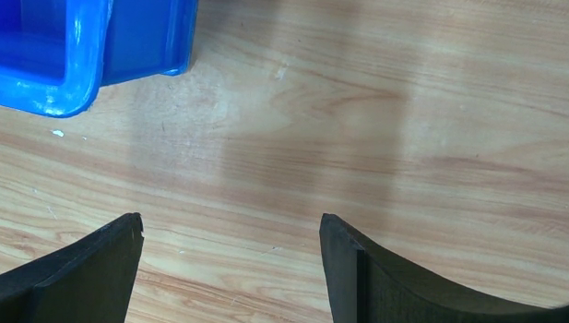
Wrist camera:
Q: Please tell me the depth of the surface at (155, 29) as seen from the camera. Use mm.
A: 139 mm
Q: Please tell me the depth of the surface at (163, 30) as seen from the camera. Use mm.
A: 147 mm
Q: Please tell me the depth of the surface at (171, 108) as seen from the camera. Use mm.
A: 187 mm
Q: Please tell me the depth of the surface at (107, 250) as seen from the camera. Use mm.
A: 108 mm
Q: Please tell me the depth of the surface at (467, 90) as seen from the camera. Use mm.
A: 170 mm
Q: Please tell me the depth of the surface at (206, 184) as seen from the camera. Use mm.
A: 196 mm
